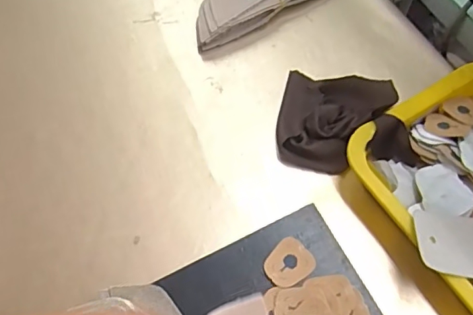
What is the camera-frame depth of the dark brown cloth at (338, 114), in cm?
47.8
